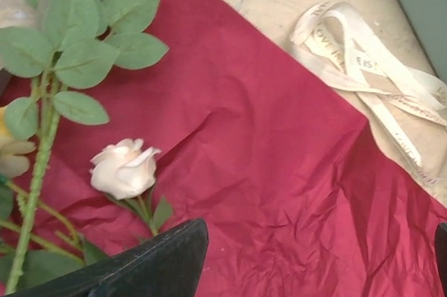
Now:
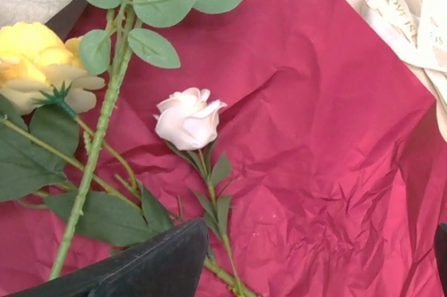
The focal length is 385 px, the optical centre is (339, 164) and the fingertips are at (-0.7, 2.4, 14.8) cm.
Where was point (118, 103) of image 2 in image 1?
[52, 163]
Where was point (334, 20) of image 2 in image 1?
[261, 59]
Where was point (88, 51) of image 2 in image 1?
[13, 119]
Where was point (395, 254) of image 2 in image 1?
[349, 270]
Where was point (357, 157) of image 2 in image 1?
[299, 183]
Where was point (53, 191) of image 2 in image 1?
out of view
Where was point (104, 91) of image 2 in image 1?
[35, 154]
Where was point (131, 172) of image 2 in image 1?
[70, 227]
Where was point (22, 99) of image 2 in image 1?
out of view
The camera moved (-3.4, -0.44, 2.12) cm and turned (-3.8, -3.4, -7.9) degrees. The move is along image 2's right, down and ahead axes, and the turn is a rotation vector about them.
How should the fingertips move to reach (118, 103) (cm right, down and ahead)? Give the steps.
Same point in image 1: (52, 163)
Lens distortion: small, but the point shifts too little to triangulate reliably
Estimated depth: about 25.8 cm
Right of the camera = (x - centre x) * depth / focal length = (118 - 339) * 25.8 / 385 = -14.8 cm
Down from the camera = (y - centre y) * depth / focal length = (103 - 164) * 25.8 / 385 = -4.1 cm
From the fingertips = (right, down, depth) - fingertips = (-14.8, -4.1, 25.8) - (-0.7, 2.4, 14.8) = (-14.1, -6.5, 11.0) cm
Is that point where the fingertips would close? no
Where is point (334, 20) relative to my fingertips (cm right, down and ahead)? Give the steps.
Same point in image 1: (261, 59)
Lens distortion: small
With the camera's turn undone = (261, 59) rotated by (3.8, 3.4, 7.9) degrees = (300, 24)
Disparity in x = 300 - 334 = -34 px
Pixels from centre = 300 - 339 = -39 px
Depth = (focal length * move right - pixels from centre * move ahead) / disparity = (385 * (-3.4) - (-39) * 2.12) / (-34) = (-1309 - (-82.68)) / (-34) = -1226.32 / (-34) = 36.1 cm
Right of the camera = (x - centre x) * depth / focal length = (334 - 339) * 36.1 / 385 = -0.5 cm
Down from the camera = (y - centre y) * depth / focal length = (20 - 164) * 36.1 / 385 = -13.5 cm
From the fingertips = (right, down, depth) - fingertips = (-0.5, -13.5, 36.1) - (-0.7, 2.4, 14.8) = (0.2, -15.9, 21.3) cm
Is that point where the fingertips would close? no
